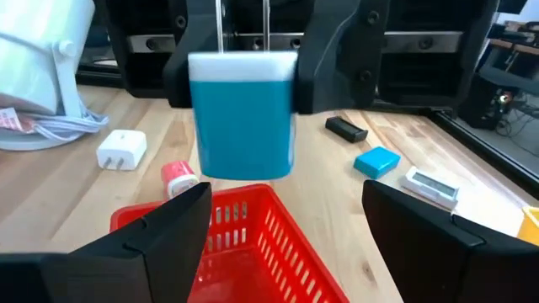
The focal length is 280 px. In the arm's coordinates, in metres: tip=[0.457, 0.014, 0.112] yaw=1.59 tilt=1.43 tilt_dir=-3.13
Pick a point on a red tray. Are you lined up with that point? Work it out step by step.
Red tray: pixel (261, 266)
Going straight down, the gripper lands at: (294, 195)
Gap right in the picture ≈ -0.007 m
Gap up in the picture ≈ 0.058 m (as if seen from straight overhead; perspective puts the point's pixel below the landing spot)
Picture right, in the arm's axes = (cos(yaw), sin(yaw)) = (cos(1.59), sin(1.59)) = (-0.019, 1.000)
Picture up, in the arm's axes = (-sin(yaw), cos(yaw)) = (-1.000, -0.019)
Move = gap right × picture right + gap up × picture up = -0.007 × (-0.019, 1.000) + 0.058 × (-1.000, -0.019) = (-0.058, -0.008) m
Target = tip + move = (0.457, 0.014) + (-0.058, -0.008) = (0.399, 0.006) m
Length of the move = √((-0.058)² + (-0.008)²) = 0.059 m
Lined up (within 0.02 m)? 0.059 ≥ 0.02, so no
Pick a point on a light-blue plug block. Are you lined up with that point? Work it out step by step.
Light-blue plug block: pixel (379, 160)
Going straight down, the gripper lands at: (294, 195)
Gap right in the picture ≈ 0.144 m
Gap up in the picture ≈ 0.224 m
Picture right, in the arm's axes = (cos(yaw), sin(yaw)) = (cos(1.59), sin(1.59)) = (-0.019, 1.000)
Picture up, in the arm's axes = (-sin(yaw), cos(yaw)) = (-1.000, -0.019)
Move = gap right × picture right + gap up × picture up = 0.144 × (-0.019, 1.000) + 0.224 × (-1.000, -0.019) = (-0.227, 0.140) m
Target = tip + move = (0.457, 0.014) + (-0.227, 0.140) = (0.230, 0.154) m
Length of the move = √((-0.227)² + 0.140²) = 0.267 m
Lined up (within 0.02 m)? 0.267 ≥ 0.02, so no
